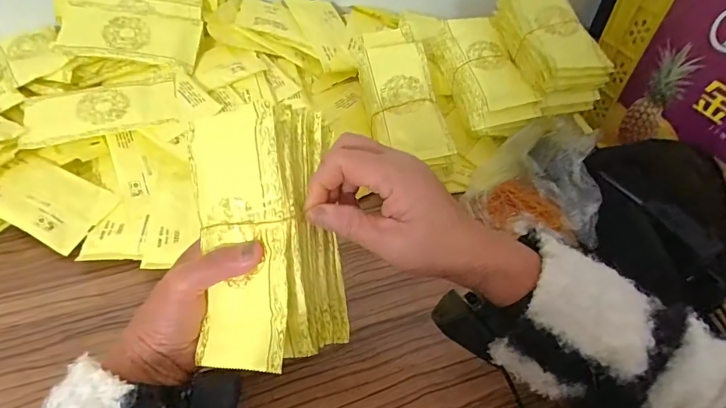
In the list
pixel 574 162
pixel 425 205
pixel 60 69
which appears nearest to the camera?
pixel 425 205

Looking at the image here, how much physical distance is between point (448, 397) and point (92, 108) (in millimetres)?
520

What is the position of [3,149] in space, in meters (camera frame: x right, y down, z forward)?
(-0.400, -0.061, 0.479)

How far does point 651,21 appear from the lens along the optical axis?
1.737 feet

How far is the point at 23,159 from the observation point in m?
0.502

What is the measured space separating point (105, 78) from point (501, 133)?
55.2 centimetres

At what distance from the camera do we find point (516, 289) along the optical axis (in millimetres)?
284

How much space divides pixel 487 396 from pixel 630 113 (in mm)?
454

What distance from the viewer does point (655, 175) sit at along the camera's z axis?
0.536 meters

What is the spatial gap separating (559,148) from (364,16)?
1.321 ft

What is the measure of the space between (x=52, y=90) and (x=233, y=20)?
25.7cm

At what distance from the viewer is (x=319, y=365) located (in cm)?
40.8

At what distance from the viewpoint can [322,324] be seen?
307 mm

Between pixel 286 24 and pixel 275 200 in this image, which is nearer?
pixel 275 200

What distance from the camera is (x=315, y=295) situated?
12.00 inches

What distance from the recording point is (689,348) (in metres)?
0.281

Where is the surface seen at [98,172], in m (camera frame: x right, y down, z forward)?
(-0.324, -0.038, 0.527)

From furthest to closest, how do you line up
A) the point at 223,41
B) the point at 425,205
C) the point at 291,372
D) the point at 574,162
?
the point at 223,41, the point at 574,162, the point at 291,372, the point at 425,205

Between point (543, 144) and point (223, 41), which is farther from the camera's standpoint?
point (223, 41)

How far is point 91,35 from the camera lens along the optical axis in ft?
1.891

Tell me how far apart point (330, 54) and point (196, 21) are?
19.2cm

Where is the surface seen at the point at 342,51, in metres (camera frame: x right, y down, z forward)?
(-0.030, -0.228, 0.643)

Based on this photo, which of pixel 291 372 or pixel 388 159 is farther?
pixel 291 372
